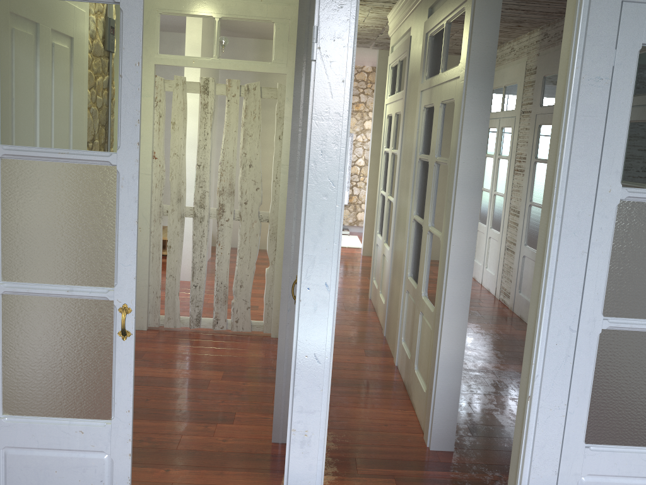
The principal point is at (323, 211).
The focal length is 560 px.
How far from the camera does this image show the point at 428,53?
394cm

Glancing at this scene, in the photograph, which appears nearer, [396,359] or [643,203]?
[643,203]

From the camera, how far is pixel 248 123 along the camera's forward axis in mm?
4530

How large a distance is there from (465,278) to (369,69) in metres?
7.49

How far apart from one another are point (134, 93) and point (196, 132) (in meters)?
4.46

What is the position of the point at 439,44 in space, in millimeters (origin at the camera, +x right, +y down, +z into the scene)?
(840, -1202, 4031)

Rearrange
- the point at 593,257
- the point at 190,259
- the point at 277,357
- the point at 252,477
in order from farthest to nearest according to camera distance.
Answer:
the point at 190,259, the point at 277,357, the point at 252,477, the point at 593,257

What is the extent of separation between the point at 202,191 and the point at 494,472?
2942mm

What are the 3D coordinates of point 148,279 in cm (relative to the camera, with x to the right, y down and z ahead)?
(-145, 57, 464)

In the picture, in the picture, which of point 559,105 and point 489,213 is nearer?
point 559,105

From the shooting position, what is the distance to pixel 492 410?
12.1 feet

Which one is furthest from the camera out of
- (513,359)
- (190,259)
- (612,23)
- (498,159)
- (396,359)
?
(498,159)

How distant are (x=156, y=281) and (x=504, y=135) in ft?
14.1

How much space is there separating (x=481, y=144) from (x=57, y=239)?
209 cm

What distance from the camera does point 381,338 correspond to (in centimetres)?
488

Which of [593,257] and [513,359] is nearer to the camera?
[593,257]

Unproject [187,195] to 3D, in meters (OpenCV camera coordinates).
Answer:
(-1.49, -0.17, 6.14)

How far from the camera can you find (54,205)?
1.75 m

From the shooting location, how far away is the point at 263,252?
802cm

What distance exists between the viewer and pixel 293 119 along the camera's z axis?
289 centimetres

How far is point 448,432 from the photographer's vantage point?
3.15m

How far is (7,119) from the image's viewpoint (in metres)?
1.71

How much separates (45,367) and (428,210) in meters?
2.44
